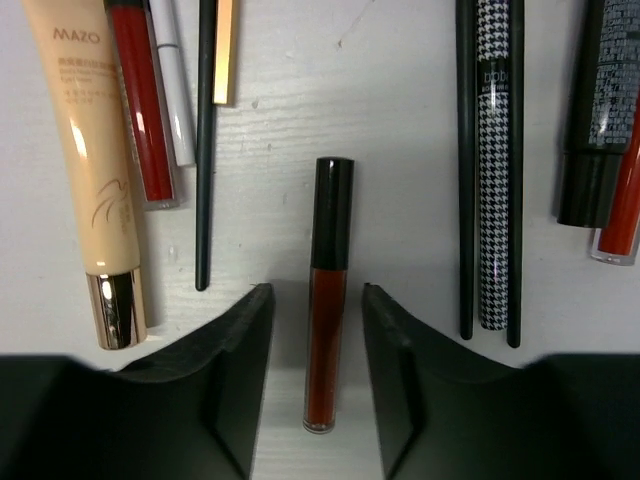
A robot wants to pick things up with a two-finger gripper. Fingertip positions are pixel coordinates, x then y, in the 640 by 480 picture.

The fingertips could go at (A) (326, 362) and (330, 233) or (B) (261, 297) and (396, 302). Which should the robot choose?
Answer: B

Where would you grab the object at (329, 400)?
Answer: [[281, 299], [374, 305]]

